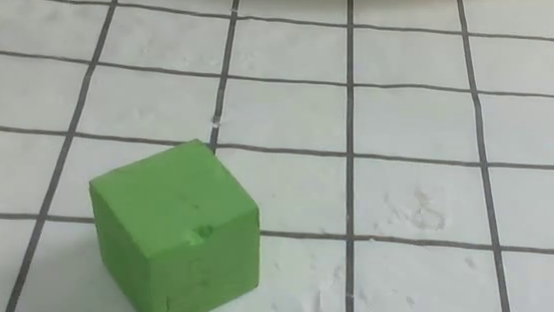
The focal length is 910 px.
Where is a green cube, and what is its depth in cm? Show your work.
Position in the image: (175, 210)
Opposite edges: (144, 160), (215, 306)
Span in the image = √((215 - 144)² + (306 - 160)²) = 162 px
Actual span ≈ 4.6 cm
Distance from the camera = focal length × actual span / span in the image = 910 × 4.6 / 162 = 25.8 cm
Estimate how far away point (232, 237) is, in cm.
24.5
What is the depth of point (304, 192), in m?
0.30
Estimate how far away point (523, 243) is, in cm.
29.3
